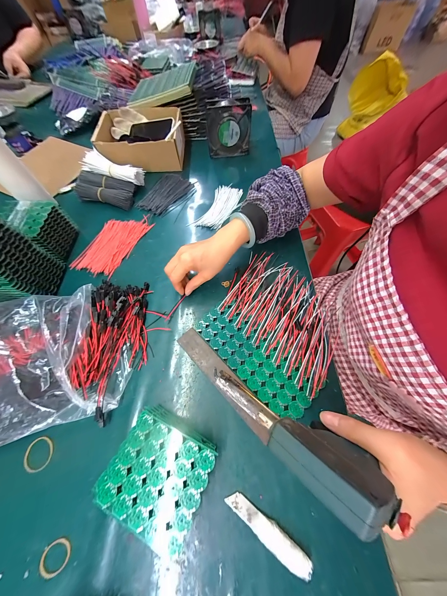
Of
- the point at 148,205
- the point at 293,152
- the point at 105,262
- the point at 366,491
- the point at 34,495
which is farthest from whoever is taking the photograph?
the point at 293,152

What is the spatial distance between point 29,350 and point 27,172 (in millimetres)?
427

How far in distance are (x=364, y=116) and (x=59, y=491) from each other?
2803 millimetres

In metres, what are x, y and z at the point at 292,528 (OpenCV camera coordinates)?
(0.082, 0.275, 0.230)

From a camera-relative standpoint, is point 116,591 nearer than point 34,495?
Yes

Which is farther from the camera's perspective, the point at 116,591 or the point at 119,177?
the point at 119,177

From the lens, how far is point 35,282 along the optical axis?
1.184 feet

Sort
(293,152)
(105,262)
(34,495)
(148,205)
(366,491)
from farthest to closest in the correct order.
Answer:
1. (293,152)
2. (148,205)
3. (105,262)
4. (34,495)
5. (366,491)

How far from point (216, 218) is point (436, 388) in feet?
1.492

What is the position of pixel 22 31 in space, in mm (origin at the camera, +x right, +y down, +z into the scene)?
(-1190, -1580, 1140)

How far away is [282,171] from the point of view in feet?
1.150

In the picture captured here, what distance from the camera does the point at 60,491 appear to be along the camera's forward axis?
25.7cm

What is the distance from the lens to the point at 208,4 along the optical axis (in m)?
1.446

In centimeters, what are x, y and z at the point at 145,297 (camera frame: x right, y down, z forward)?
(-15.7, 0.0, 38.8)

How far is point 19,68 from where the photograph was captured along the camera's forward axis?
3.405 ft

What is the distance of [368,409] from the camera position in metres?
0.321

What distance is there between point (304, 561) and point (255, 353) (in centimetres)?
23.0

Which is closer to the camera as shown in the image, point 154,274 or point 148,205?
point 154,274

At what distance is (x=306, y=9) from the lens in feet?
2.186

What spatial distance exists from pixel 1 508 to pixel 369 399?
553mm

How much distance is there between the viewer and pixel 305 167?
0.356 m

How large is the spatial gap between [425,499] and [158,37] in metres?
1.918

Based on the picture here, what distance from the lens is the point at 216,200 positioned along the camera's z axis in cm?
50.0
